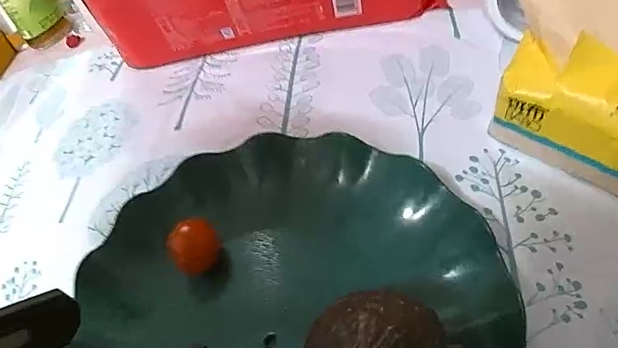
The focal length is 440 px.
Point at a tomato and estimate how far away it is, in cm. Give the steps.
Position in the image: (193, 244)
Edges: (181, 221), (206, 271)
Span in the image = √((206 − 181)² + (271 − 221)²) = 56 px
Physical span ≈ 3.0 cm
Distance = focal length × physical span / span in the image = 440 × 3.0 / 56 = 23.6 cm
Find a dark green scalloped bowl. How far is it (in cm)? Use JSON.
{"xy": [313, 221], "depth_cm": 24.0}
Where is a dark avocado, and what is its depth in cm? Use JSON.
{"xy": [372, 345], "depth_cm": 15.4}
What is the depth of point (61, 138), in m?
0.332
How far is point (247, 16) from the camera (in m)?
0.310
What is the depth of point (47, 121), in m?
0.352
